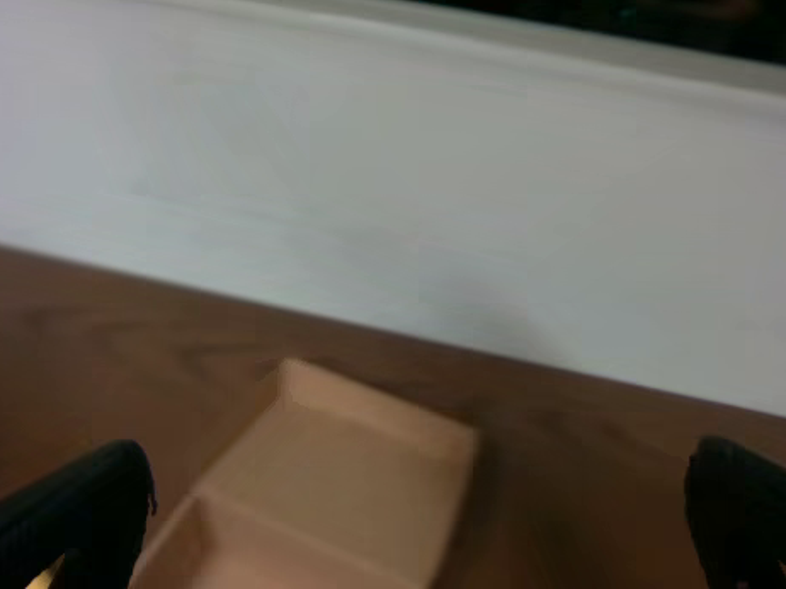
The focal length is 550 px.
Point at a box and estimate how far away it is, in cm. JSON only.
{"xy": [322, 504], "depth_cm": 44.0}
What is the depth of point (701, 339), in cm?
62.3
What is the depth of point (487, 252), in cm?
60.1
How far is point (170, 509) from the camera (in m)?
0.511
